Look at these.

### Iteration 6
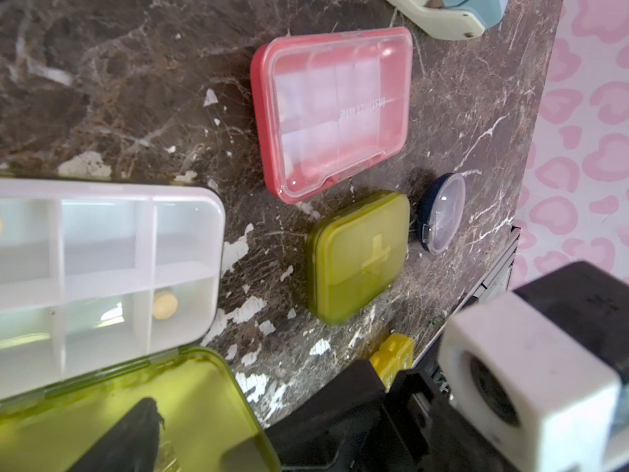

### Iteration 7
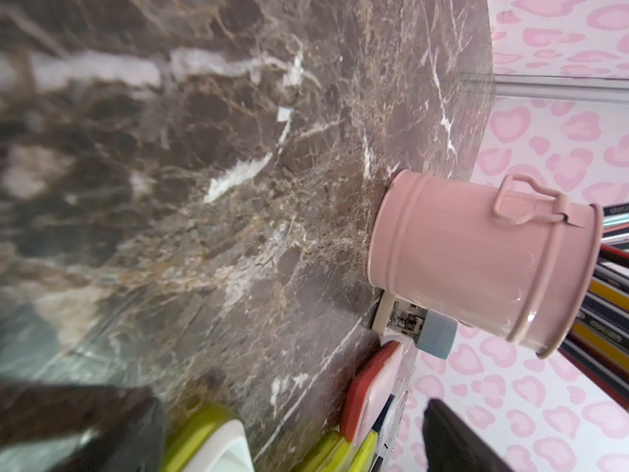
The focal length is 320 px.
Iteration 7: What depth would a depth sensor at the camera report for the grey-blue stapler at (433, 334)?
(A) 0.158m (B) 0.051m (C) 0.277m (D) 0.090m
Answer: C
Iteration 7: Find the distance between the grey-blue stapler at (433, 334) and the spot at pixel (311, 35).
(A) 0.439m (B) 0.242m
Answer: B
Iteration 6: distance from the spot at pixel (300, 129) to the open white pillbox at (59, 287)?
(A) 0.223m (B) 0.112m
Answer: B
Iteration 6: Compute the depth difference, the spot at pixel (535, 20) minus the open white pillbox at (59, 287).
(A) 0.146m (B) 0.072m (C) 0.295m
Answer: C
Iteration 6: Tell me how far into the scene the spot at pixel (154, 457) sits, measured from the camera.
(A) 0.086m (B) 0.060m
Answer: A
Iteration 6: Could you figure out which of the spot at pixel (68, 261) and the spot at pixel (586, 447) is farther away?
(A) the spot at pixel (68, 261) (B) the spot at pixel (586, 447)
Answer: A
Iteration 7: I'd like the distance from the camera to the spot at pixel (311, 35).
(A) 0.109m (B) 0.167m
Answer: A
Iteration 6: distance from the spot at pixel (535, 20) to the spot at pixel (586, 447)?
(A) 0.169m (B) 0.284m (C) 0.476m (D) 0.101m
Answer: C
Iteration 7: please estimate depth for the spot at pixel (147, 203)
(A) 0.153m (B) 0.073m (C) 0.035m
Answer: B
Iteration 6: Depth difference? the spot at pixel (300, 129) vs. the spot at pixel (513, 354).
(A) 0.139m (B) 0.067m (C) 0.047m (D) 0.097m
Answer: B
